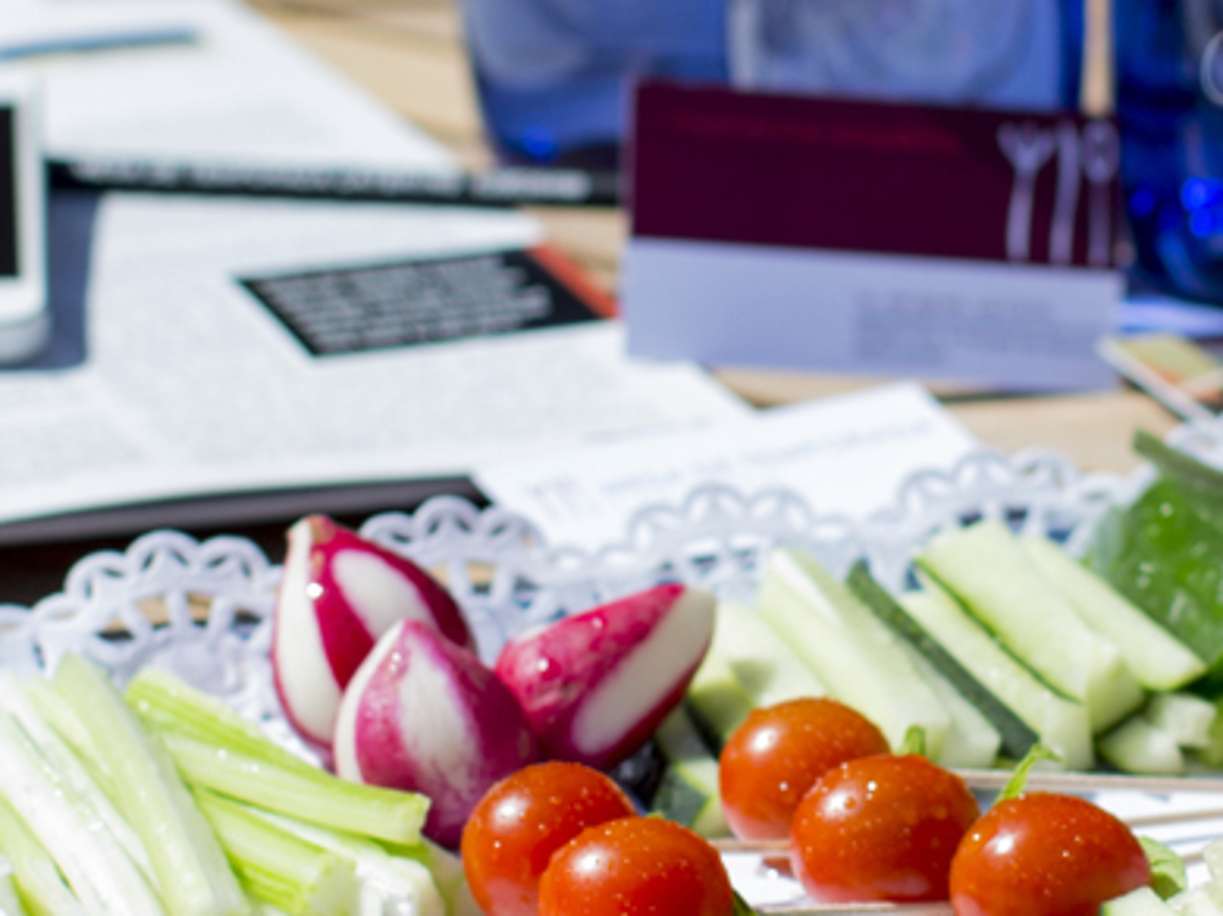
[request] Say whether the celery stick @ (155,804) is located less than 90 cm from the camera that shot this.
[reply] yes
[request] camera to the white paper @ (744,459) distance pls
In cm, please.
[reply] It's roughly 63.8 cm from the lens.
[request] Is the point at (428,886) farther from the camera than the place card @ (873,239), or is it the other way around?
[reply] Probably the place card @ (873,239).
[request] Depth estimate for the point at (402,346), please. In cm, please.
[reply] It's about 68.7 cm away.
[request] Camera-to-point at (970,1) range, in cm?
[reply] About 71.6 cm.
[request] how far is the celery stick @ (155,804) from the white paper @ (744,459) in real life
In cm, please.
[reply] Approximately 18.8 cm.
